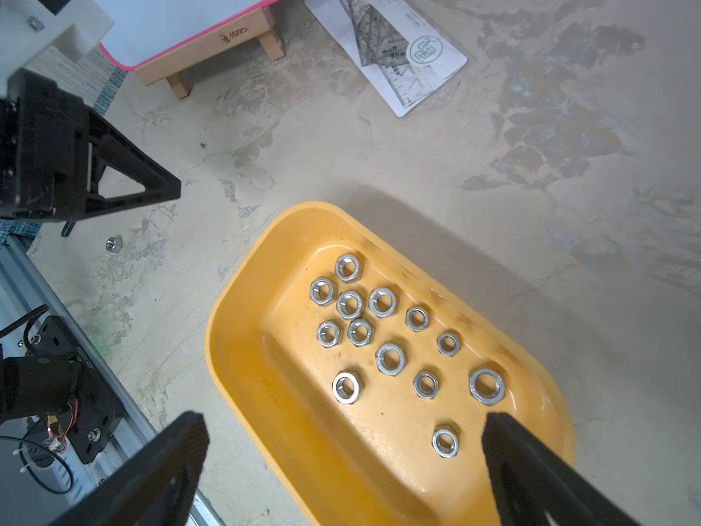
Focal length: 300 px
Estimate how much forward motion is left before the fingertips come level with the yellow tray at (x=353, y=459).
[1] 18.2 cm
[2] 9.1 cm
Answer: [2] 9.1 cm
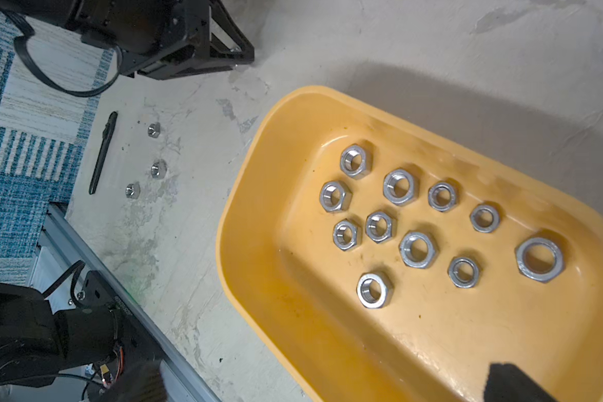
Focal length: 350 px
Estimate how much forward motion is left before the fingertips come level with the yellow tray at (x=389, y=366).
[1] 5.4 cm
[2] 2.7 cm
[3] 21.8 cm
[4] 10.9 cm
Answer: [4] 10.9 cm
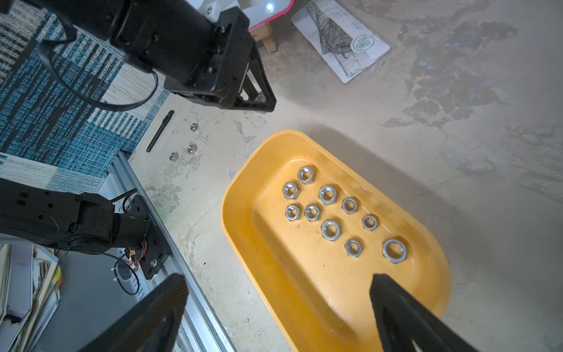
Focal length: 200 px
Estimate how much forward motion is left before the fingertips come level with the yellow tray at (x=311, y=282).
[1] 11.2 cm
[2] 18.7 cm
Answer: [1] 11.2 cm
